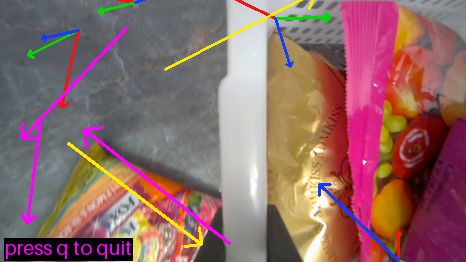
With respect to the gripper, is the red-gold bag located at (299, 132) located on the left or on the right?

Right

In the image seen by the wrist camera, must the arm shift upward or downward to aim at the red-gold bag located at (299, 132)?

Up

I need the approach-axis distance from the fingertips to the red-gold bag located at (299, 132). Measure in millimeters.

34 mm

